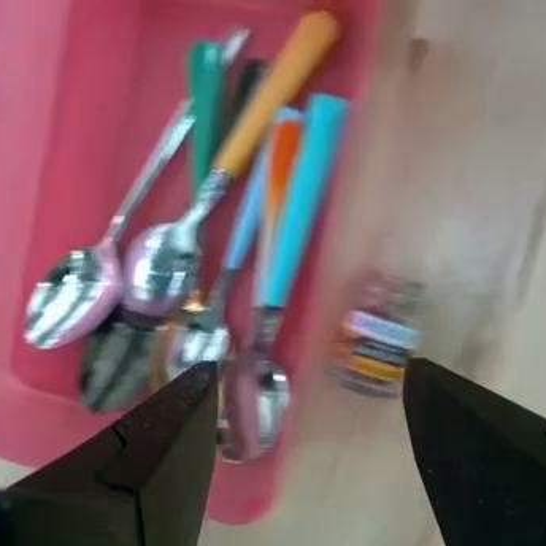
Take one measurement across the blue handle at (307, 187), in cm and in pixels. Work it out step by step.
Physical span ≈ 10.9 cm
Endpoints: (278, 307), (331, 96)
Span in the image = √((331 - 278)² + (307 - 96)²) = 218 px
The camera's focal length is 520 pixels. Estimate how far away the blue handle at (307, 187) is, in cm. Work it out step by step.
Depth = focal length × physical span / span in the image = 520 × 10.9 / 218 = 26.0 cm
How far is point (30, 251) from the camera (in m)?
0.300
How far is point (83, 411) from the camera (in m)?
0.281
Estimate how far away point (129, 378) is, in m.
0.269
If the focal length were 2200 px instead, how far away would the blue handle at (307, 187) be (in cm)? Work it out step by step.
Depth = focal length × physical span / span in the image = 2200 × 10.9 / 218 = 110.0 cm
